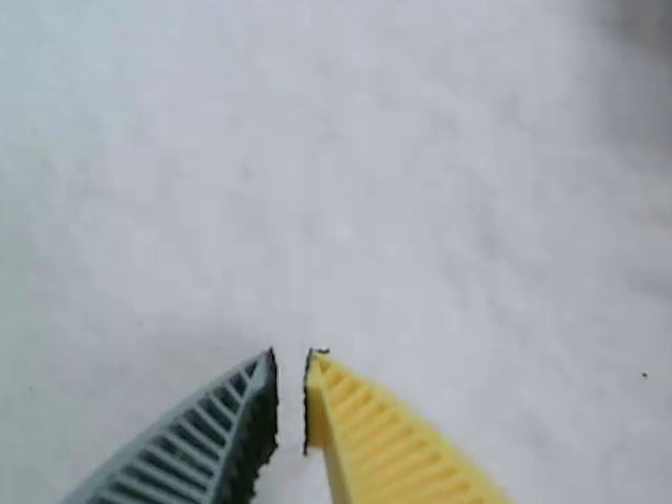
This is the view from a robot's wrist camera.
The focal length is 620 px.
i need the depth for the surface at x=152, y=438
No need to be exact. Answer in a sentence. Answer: Looking through the camera, the surface at x=152, y=438 is about 10 cm away.
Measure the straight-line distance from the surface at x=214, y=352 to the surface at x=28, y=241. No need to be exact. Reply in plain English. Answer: Straight-line distance, the surface at x=214, y=352 to the surface at x=28, y=241: 7 cm.
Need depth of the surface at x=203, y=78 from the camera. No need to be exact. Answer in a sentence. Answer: Measured from the camera, the surface at x=203, y=78 is 20 cm away.
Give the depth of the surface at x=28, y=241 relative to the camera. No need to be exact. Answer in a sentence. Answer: Relative to the camera, the surface at x=28, y=241 sits at a depth of 19 cm.
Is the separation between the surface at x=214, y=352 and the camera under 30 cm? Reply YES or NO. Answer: YES
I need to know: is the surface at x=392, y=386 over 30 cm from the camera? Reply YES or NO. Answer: NO
